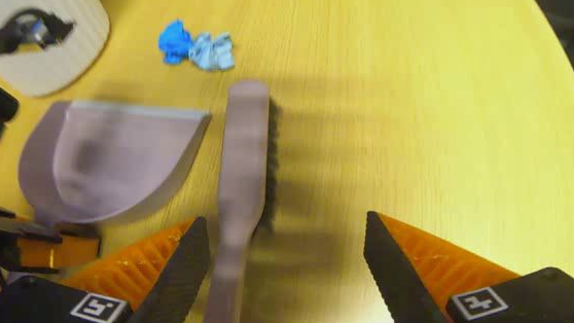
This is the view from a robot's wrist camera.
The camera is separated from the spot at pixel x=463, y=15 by three hundred twelve millimetres.
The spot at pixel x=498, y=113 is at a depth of two hundred sixty-six millimetres.
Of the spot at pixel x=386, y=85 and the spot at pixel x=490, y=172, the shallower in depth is the spot at pixel x=490, y=172.
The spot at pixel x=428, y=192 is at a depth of two hundred fifty-three millimetres.
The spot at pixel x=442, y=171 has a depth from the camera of two hundred fifty-seven millimetres.
